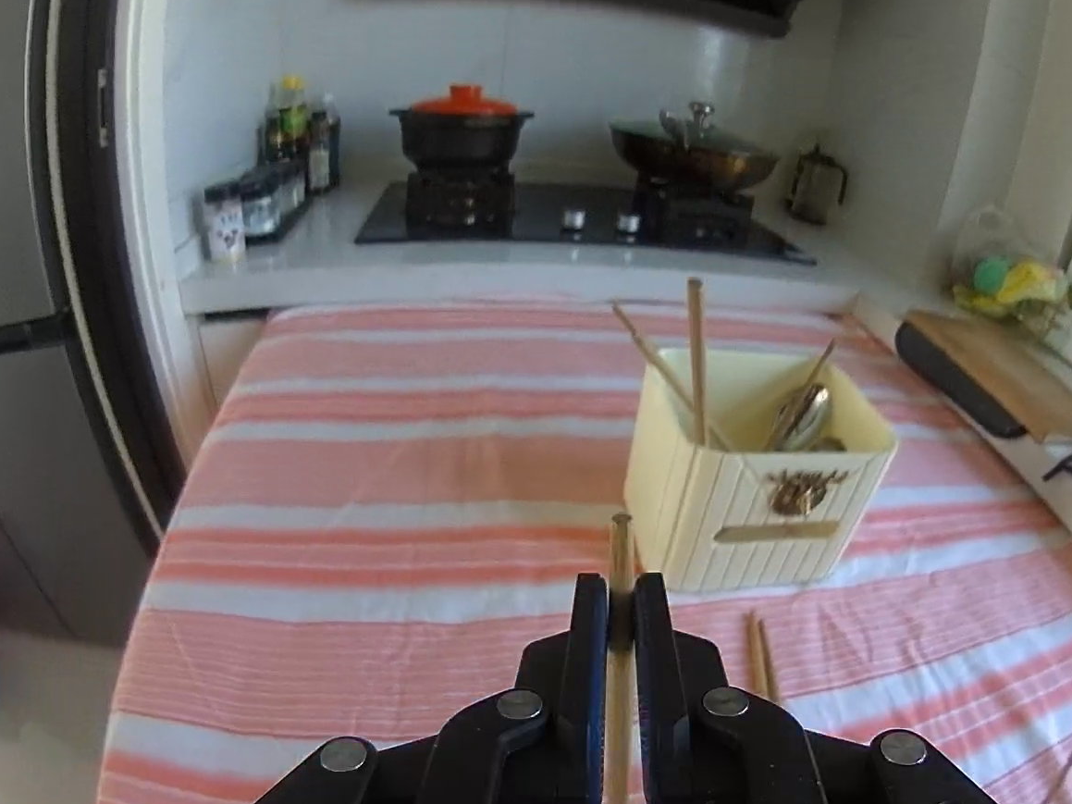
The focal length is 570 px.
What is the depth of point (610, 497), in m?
0.461
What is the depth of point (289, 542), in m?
0.366
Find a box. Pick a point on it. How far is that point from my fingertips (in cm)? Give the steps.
Where the fingertips would meet: at (612, 593), depth ≈ 13.1 cm
Box: at (755, 519), depth ≈ 35.7 cm
Ahead = object depth − fingertip depth = 35.7 − 13.1 = 22.6 cm
Right of the fingertips ≈ 9.1 cm
Down from the fingertips ≈ 1.3 cm
Distance = √(ahead² + right² + down²) = √(22.6² + 9.1² + 1.3²) = 24.4 cm
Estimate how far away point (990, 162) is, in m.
0.842
